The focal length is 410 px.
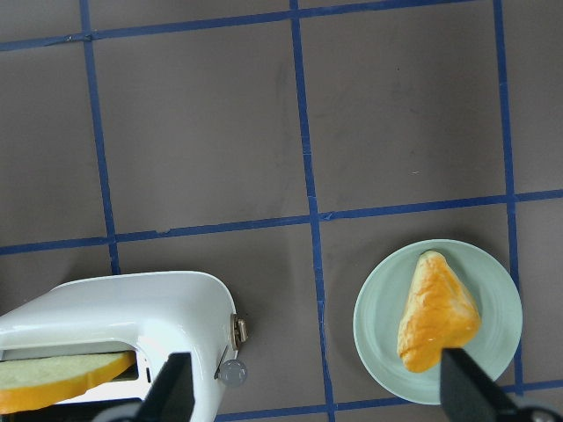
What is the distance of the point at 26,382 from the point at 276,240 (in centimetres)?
28.8

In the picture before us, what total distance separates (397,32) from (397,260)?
0.269 m

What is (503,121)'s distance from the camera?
19.11 inches

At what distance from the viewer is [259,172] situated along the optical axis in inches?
19.23

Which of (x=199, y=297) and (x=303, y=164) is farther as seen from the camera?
(x=303, y=164)

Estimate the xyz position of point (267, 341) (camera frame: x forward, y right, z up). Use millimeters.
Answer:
(504, -23, -165)

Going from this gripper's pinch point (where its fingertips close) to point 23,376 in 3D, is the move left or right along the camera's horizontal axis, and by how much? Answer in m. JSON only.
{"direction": "left", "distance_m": 0.195}

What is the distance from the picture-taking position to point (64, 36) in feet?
1.552

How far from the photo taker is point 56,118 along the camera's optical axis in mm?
480

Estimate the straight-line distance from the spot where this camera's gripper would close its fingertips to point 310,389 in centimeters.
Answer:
38.8

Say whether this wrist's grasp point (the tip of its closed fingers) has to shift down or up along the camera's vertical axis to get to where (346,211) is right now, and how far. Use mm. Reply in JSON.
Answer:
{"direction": "up", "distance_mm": 56}

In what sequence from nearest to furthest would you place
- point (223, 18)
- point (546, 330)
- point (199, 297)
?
point (199, 297) → point (223, 18) → point (546, 330)

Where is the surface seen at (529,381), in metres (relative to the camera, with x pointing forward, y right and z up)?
(0.510, 0.306, -0.220)

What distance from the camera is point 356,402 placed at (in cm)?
51.1

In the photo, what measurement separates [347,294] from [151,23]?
1.306ft

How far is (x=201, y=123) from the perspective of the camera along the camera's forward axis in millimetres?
483

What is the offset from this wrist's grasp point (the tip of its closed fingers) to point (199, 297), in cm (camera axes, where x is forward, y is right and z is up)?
(24.4, -9.8, -2.9)

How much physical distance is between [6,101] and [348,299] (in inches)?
18.63

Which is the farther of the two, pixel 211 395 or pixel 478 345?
pixel 478 345

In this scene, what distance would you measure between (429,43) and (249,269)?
0.344 m

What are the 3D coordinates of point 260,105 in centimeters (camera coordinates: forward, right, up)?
(48.2, -3.1, 12.2)

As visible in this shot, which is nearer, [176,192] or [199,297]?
[199,297]

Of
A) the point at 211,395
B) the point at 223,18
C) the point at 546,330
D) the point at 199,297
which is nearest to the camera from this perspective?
the point at 211,395

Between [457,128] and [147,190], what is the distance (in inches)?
14.94

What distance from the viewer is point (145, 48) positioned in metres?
0.475

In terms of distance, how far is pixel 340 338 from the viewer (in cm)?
50.5

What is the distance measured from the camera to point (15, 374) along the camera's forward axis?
0.290 meters
